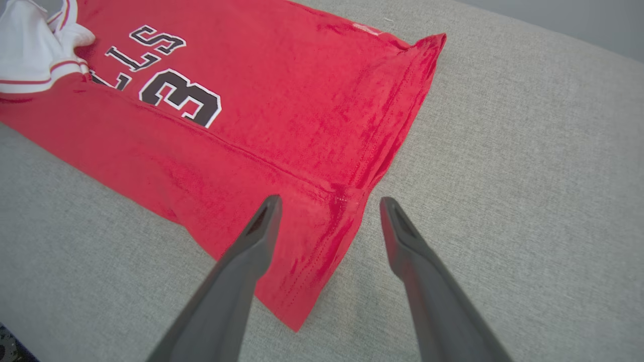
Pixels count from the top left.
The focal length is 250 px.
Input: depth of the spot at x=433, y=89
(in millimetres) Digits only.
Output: 212
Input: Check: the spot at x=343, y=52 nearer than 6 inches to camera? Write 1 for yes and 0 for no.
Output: 0
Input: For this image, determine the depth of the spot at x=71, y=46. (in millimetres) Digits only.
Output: 237
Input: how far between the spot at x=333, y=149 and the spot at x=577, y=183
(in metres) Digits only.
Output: 0.187
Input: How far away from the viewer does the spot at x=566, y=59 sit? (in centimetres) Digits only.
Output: 22.8
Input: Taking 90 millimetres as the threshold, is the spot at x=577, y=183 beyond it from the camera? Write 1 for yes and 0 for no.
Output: 1
